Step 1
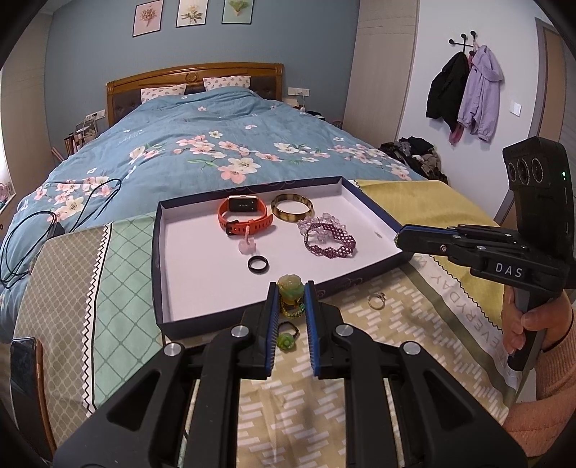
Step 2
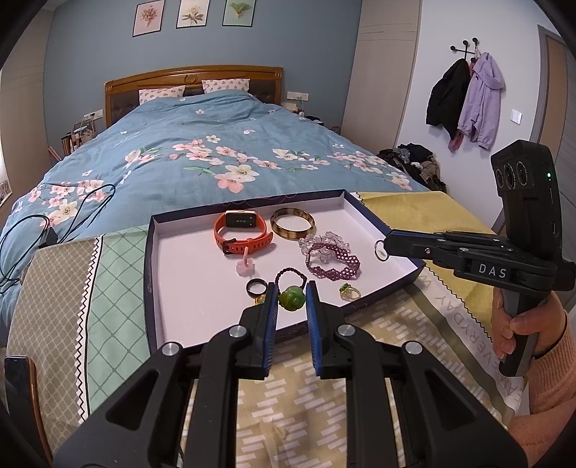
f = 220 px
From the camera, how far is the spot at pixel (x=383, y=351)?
2.8 inches.
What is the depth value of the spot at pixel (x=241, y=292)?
8.5 inches, roughly.
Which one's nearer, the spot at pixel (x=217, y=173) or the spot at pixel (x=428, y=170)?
Should be the spot at pixel (x=217, y=173).
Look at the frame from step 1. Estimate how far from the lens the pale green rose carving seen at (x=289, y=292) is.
I'd say 4.8 inches.
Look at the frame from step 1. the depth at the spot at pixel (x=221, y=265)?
Somewhere near 9.2 inches.
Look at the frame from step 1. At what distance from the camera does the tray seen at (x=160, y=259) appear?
About 8.3 inches from the camera.
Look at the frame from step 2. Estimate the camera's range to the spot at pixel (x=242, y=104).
That's 60.5 inches.
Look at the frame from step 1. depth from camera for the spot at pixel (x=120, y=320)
I'd estimate 6.2 inches.
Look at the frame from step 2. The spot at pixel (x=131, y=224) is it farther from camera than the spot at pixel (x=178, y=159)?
no
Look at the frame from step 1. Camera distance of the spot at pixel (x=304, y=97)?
Its depth is about 85.8 inches.
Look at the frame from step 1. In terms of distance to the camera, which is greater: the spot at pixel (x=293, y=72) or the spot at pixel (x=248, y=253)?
Farther: the spot at pixel (x=293, y=72)
